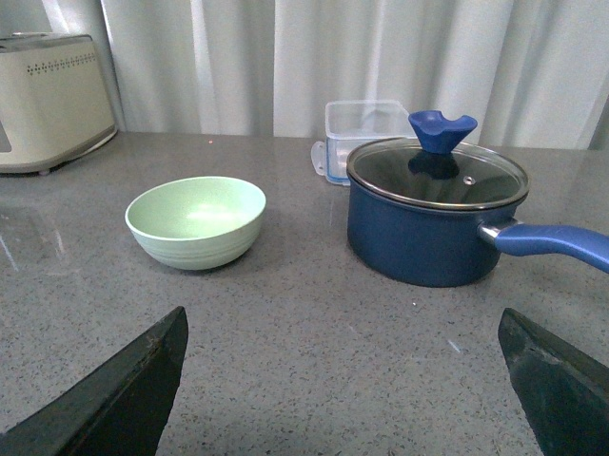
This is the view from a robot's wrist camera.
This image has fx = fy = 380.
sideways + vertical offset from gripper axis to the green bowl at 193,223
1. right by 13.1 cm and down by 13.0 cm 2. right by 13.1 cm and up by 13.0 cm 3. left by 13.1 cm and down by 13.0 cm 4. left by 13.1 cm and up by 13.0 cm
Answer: 3
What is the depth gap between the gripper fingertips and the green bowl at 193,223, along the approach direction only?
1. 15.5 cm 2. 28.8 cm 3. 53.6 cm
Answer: 2
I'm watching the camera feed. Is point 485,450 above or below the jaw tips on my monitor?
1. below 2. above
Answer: 1
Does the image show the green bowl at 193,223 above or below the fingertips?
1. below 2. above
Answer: 2
